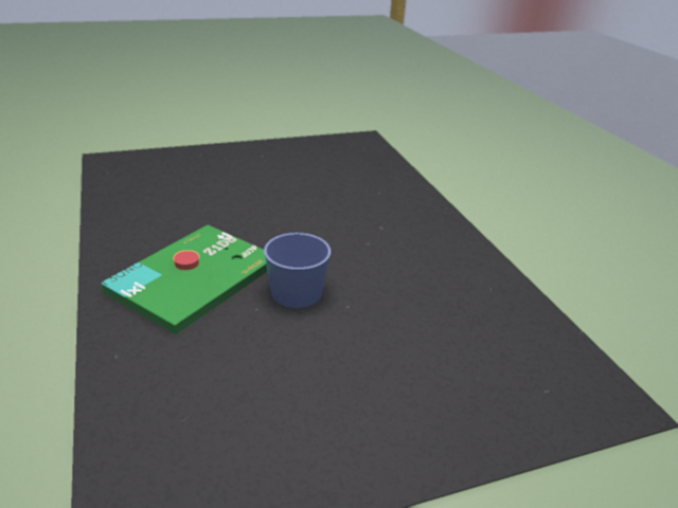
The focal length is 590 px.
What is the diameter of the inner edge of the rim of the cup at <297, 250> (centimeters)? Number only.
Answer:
5
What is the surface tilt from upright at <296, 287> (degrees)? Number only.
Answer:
8
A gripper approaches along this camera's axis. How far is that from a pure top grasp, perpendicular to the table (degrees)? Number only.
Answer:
57
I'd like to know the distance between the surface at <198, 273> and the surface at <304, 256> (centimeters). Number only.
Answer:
9
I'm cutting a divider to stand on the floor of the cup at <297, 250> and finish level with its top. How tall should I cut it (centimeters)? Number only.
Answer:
4
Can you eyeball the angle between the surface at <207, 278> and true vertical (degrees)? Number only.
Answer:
90
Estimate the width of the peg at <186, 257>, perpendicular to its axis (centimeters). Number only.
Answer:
2
